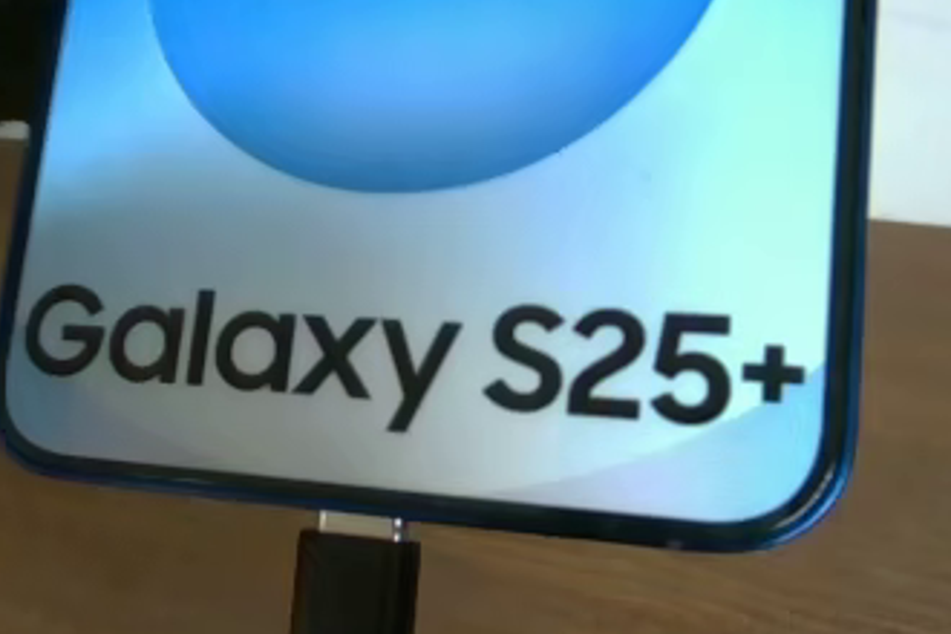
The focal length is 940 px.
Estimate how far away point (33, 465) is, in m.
0.089
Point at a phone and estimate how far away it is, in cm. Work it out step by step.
Position in the image: (436, 278)
Edges: (24, 179), (861, 216)
Span in pixels = sqrt((861 - 24)**2 + (216 - 179)**2) = 838 px
True span ~ 7.8 cm
Depth = focal length * true span / span in pixels = 940 * 7.8 / 838 = 8.7 cm
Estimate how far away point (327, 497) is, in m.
0.080
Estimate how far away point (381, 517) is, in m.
0.080
